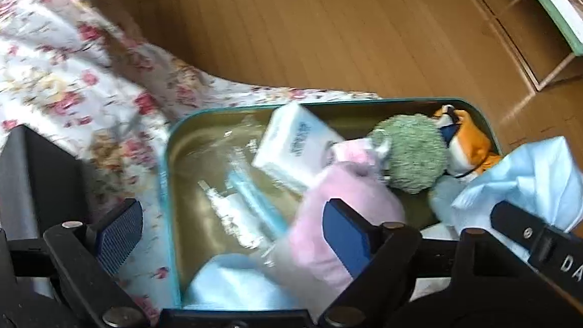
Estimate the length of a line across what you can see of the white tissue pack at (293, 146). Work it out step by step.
Actual size ≈ 5.3 cm
Opposite edges: (271, 178), (315, 115)
Size in pixels = sqrt((315 - 271)^2 + (178 - 115)^2) = 77 px
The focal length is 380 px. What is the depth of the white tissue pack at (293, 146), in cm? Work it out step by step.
Distance from the camera = focal length * actual size / size in pixels = 380 * 5.3 / 77 = 26.2 cm
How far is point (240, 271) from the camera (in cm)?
18.2
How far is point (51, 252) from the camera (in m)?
0.081
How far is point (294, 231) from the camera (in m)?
0.200
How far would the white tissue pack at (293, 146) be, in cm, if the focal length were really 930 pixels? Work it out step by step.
Distance from the camera = focal length * actual size / size in pixels = 930 * 5.3 / 77 = 64.0 cm
